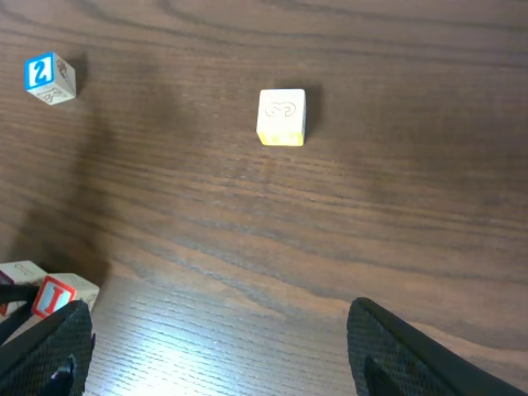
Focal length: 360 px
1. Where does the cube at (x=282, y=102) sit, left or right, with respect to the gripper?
Right, no doubt.
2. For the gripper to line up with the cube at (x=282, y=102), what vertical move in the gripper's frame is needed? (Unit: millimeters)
About 29 mm up.
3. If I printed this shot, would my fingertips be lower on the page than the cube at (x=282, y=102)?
Yes.
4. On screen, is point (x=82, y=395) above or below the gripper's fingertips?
In the photo, point (x=82, y=395) is below the gripper's fingertips.
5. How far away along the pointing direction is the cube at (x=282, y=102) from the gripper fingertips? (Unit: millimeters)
170 mm or so.
